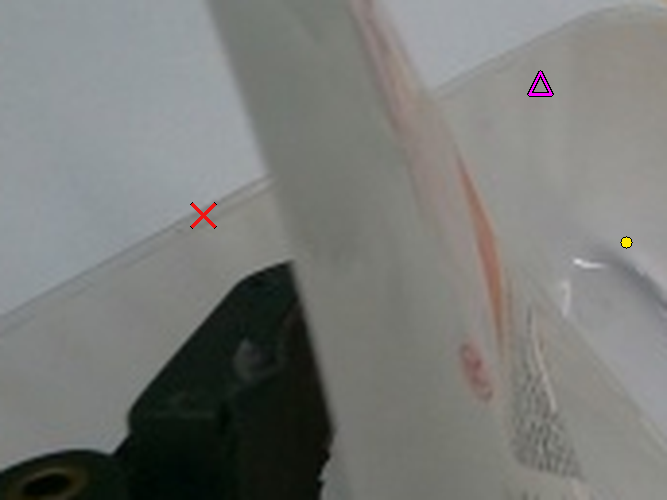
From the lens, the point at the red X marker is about eighteen centimetres away.
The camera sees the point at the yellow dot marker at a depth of twenty-five centimetres.
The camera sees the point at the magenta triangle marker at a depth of twenty centimetres.
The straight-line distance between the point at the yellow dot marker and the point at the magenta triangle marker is seven centimetres.
